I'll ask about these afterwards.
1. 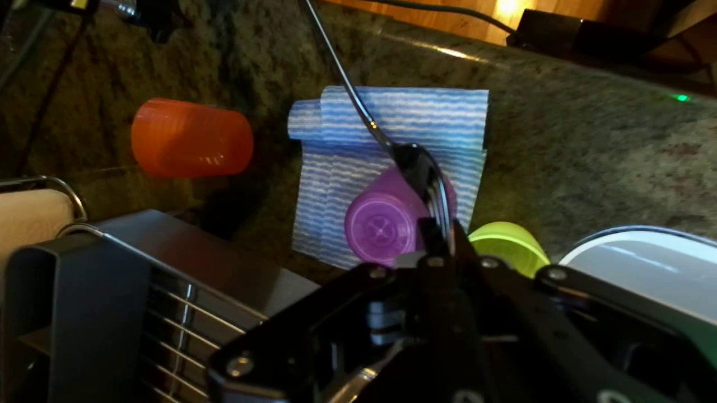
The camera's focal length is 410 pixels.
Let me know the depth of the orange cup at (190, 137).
14.0 inches.
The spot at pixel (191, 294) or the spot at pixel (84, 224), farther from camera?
The spot at pixel (191, 294).
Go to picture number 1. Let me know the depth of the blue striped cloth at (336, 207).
14.8 inches.
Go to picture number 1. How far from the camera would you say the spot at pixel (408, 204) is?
10.7 inches.
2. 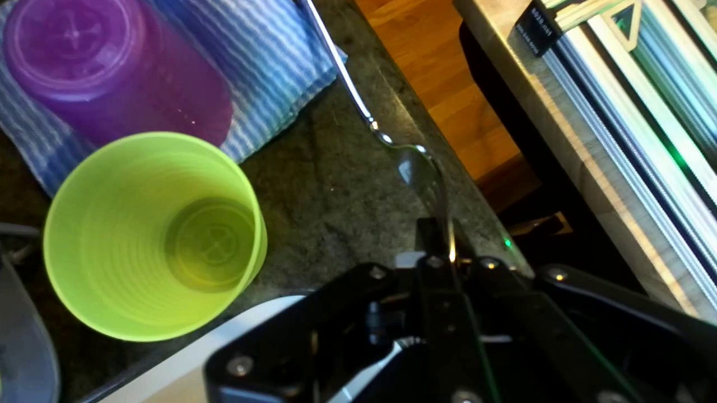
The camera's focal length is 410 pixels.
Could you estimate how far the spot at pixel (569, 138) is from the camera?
13.9 inches.
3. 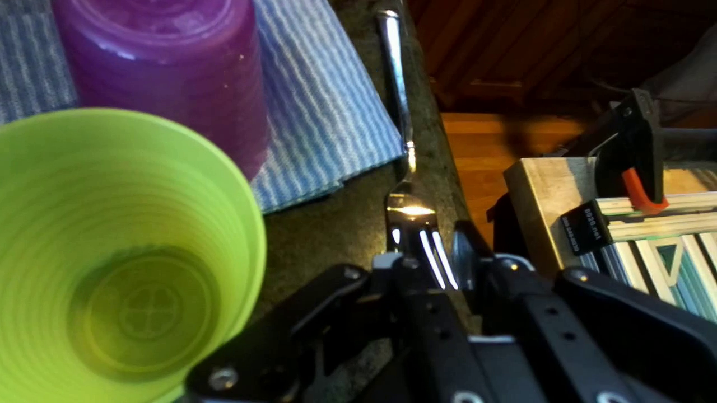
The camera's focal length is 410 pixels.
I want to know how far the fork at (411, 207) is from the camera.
8.9 inches.
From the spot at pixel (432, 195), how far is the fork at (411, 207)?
0.7 inches.
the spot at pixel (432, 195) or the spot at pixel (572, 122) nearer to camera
The spot at pixel (432, 195).
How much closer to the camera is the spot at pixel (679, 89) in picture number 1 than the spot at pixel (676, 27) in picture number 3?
40.9 inches.
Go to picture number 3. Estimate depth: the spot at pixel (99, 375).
5.8 inches.
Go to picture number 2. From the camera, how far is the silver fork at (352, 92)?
9.9 inches.
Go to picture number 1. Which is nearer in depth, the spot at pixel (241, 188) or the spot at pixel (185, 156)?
The spot at pixel (185, 156).
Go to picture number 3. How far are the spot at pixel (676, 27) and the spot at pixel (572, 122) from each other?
17.8 inches.
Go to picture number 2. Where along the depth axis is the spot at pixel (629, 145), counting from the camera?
13.0 inches.
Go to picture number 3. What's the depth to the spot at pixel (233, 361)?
3.4 inches.
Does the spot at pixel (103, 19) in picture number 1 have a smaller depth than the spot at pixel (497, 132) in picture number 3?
Yep.
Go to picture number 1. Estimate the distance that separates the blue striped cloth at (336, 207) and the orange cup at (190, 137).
5.5 inches.
